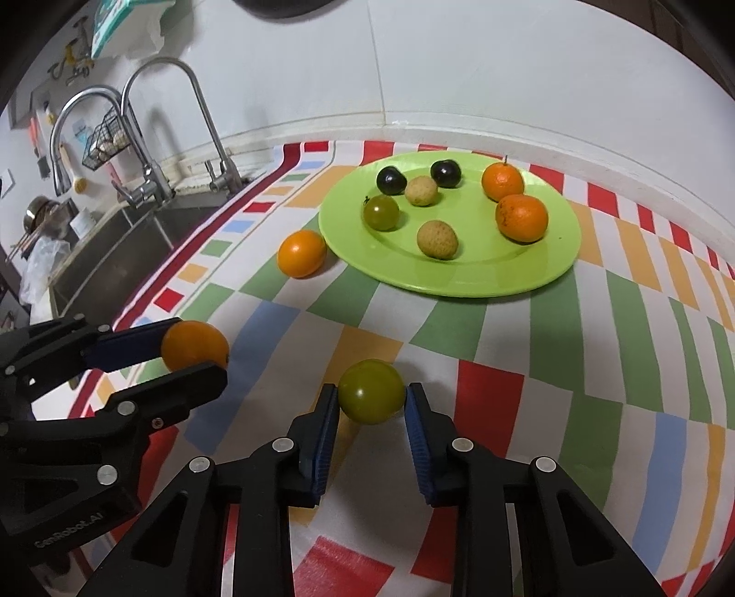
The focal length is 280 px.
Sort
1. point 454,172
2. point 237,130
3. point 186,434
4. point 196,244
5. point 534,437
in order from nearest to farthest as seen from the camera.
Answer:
point 534,437 → point 186,434 → point 454,172 → point 196,244 → point 237,130

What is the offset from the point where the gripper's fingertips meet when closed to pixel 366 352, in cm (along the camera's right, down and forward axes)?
(-0.4, -1.6, 2.7)

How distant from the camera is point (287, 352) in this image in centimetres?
16.3

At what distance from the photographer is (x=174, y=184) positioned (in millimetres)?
491

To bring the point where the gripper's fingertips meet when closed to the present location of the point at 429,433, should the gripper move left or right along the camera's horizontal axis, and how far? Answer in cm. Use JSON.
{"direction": "right", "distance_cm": 1.8}

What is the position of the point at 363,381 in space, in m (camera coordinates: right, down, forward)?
(-0.003, 0.027, 0.114)

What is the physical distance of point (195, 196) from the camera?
42.1 cm

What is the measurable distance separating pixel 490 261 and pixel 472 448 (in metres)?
0.138

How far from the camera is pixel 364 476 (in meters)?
0.115

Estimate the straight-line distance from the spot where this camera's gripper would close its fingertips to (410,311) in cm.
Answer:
6.1

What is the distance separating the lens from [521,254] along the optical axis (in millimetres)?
174

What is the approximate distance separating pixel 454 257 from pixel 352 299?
7.6 centimetres

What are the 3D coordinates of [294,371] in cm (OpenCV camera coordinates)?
(-4.4, 3.1, 15.4)

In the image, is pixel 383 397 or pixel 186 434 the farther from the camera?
pixel 186 434

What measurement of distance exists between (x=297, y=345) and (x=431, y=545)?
0.428 feet

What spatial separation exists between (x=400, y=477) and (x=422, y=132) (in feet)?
1.131

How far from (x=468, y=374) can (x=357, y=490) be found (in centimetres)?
8.0

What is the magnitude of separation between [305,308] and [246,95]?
15.97 inches

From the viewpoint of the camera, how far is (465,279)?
161 mm

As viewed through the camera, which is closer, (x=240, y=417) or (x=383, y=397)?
(x=383, y=397)

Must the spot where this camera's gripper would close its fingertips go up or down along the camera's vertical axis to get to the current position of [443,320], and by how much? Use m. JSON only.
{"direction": "up", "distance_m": 0.034}

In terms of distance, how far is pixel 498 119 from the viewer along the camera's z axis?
24.4cm

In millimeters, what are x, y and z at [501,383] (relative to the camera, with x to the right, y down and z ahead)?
(67, 35, 133)

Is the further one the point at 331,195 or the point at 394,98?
the point at 394,98

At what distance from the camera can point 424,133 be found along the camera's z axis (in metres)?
0.286

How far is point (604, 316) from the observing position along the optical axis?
14.4 cm

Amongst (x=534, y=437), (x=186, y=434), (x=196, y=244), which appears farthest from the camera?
(x=196, y=244)
